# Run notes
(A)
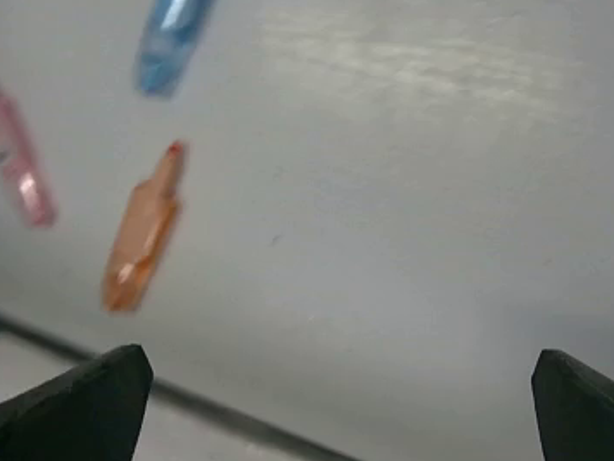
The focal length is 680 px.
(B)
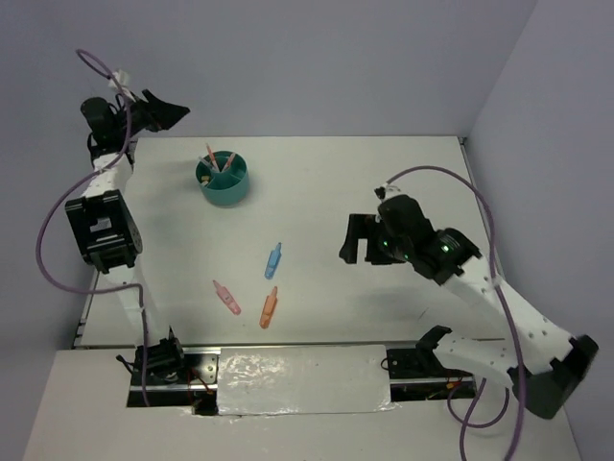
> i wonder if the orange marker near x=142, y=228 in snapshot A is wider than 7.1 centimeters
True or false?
false
